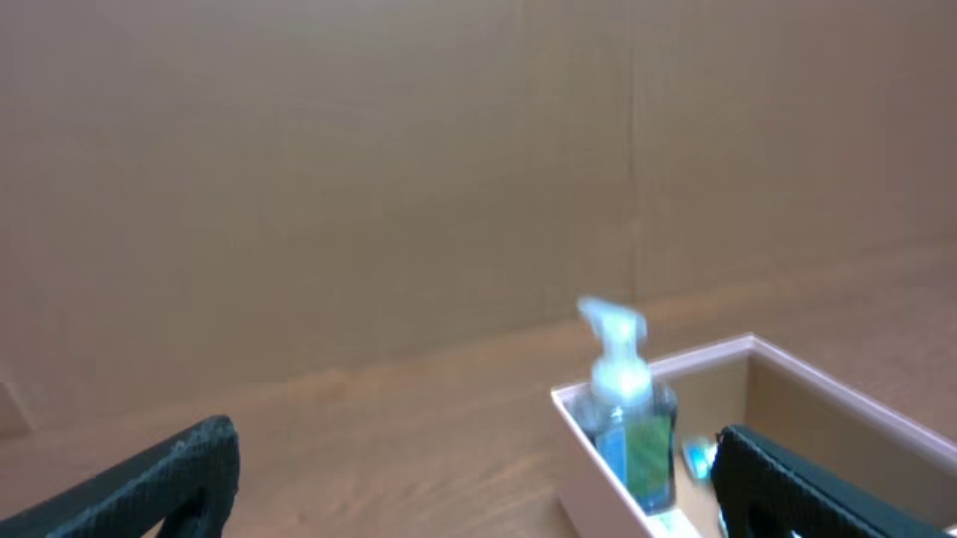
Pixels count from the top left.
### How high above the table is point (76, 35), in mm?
419 millimetres.

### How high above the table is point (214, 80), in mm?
366 millimetres.

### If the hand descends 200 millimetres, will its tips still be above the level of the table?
Yes.

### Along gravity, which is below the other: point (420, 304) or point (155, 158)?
Point (420, 304).

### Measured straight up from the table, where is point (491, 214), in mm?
170 millimetres.

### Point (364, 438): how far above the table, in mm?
0 millimetres.

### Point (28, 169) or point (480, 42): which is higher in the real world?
Point (480, 42).

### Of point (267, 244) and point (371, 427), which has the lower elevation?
Point (371, 427).

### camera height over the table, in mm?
325 millimetres.

